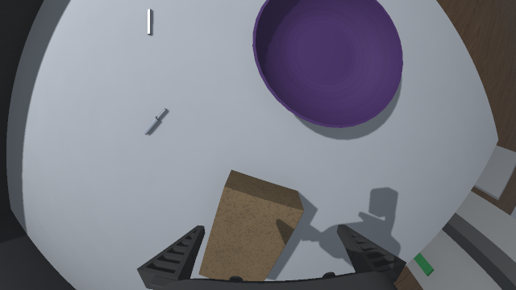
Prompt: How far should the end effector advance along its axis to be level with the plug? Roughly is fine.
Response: ~14 centimeters

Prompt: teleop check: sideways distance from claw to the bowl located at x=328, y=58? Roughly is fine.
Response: Right: 8 centimeters

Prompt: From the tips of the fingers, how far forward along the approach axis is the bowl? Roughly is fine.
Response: ~14 centimeters

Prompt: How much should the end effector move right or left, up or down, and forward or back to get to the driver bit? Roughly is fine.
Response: Left: 15 centimeters; up: 19 centimeters; forward: 14 centimeters

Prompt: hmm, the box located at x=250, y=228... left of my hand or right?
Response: Left

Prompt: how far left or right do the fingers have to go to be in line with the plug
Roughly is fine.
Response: Left: 14 centimeters

